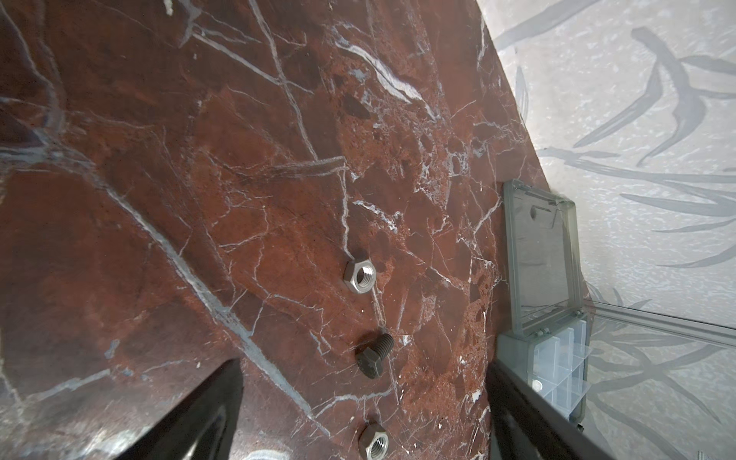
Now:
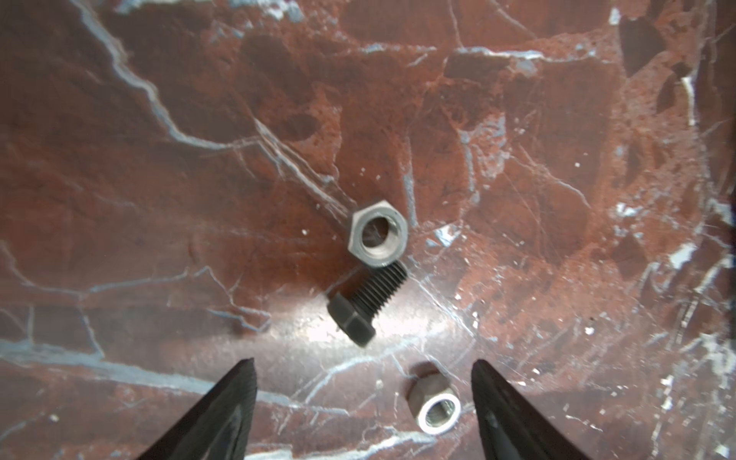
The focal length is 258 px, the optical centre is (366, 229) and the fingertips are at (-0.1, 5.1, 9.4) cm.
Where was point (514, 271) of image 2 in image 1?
[422, 372]
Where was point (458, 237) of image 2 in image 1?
[409, 343]
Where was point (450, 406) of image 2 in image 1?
[383, 444]
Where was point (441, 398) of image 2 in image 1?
[382, 436]
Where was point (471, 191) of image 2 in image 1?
[419, 323]
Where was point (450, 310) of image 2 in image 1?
[395, 383]
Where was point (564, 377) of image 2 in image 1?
[424, 456]
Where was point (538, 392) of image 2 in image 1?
out of view
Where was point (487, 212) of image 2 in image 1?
[421, 336]
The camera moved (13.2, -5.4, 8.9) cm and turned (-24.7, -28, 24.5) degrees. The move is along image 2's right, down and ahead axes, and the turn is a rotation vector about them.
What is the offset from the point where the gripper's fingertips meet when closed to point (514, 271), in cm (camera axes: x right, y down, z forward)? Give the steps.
In image 1: (422, 372)
Lens distortion: small
With the camera's turn undone = (422, 372) rotated by (24.7, 28, -24.5) degrees = (609, 201)
Shift in x = 609 - 514 = 95 px
Pixels from centre = 609 - 366 = 243 px
Depth = (focal length · move right - pixels from centre · move ahead) / shift = (258 · 13.2 - 243 · 8.9) / 95 = (3405.6 - 2162.7) / 95 = 1242.9 / 95 = 13.1 cm
Right of the camera ≈ 7.4 cm
Down from the camera ≈ 2.0 cm
From the fingertips = (right, down, depth) - fingertips = (7.4, 2.0, 13.1) - (-0.1, 5.1, 9.4) = (7.5, -3.1, 3.7) cm
If I closed now, would that point be between the fingertips? no
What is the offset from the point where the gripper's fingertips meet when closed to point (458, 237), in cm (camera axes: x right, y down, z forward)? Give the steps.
In image 1: (409, 343)
Lens distortion: small
With the camera's turn undone = (409, 343) rotated by (24.7, 28, -24.5) degrees = (582, 176)
Shift in x = 582 - 458 = 124 px
Pixels from centre = 582 - 366 = 216 px
Depth = (focal length · move right - pixels from centre · move ahead) / shift = (258 · 13.2 - 216 · 8.9) / 124 = (3405.6 - 1922.4) / 124 = 1483.2 / 124 = 12.0 cm
Right of the camera = (x - centre x) · depth / focal length = (458 - 366) · 12.0 / 258 = 4.3 cm
Down from the camera = (y - centre y) · depth / focal length = (237 - 229) · 12.0 / 258 = 0.4 cm
From the fingertips = (right, down, depth) - fingertips = (4.3, 0.4, 12.0) - (-0.1, 5.1, 9.4) = (4.4, -4.7, 2.6) cm
If I closed now, would that point be between the fingertips? no
